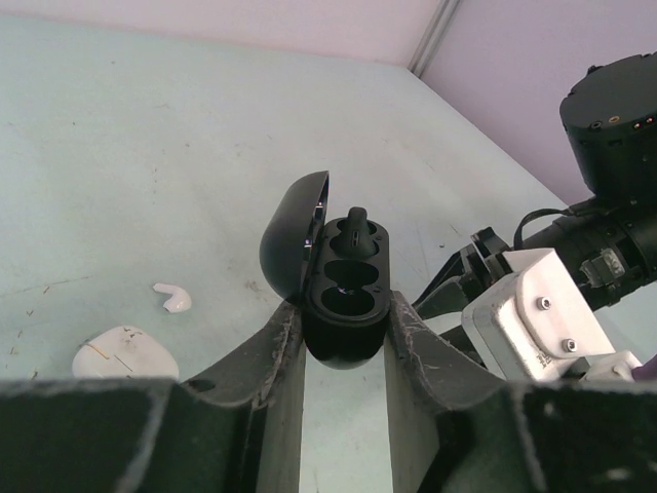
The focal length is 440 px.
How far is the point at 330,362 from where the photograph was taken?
120mm

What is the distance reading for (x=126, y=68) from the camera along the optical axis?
52.6 centimetres

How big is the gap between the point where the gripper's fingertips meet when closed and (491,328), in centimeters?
6.5

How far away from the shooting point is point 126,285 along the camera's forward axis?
1.052ft

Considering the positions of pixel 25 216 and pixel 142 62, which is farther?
pixel 142 62

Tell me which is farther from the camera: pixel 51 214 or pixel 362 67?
pixel 362 67

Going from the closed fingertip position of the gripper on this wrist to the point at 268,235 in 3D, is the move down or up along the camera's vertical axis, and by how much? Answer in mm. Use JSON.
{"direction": "up", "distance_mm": 21}

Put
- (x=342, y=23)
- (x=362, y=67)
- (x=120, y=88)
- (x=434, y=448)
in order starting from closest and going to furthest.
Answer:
(x=434, y=448) < (x=120, y=88) < (x=342, y=23) < (x=362, y=67)

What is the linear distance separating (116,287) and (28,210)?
0.094 meters

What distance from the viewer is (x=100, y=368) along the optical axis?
25.1cm

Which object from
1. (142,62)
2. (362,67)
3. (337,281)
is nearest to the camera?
(337,281)

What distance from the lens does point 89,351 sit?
0.842 ft

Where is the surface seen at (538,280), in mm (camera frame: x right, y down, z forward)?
(86, 14, 175)

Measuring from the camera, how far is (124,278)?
1.063 ft

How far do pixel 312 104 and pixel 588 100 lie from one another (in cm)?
47.4

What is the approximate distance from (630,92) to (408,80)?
0.737 meters

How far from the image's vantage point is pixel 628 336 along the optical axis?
51.1 cm

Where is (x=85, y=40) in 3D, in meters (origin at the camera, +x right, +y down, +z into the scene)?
(-0.285, -0.243, 0.536)

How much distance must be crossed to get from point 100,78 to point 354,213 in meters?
0.466

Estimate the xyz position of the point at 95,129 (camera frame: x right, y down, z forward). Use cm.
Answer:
(-21.8, -11.0, 42.8)

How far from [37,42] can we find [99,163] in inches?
8.40

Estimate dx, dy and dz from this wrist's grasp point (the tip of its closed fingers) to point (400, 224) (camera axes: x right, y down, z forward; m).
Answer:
(0.076, -0.043, 0.352)

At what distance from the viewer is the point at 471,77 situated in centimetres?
86.6

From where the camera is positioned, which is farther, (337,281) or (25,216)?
(25,216)

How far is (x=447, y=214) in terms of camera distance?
55.7cm

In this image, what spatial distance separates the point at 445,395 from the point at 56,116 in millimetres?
467

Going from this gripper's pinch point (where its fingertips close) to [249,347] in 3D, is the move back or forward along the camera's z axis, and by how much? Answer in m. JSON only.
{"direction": "back", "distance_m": 0.052}
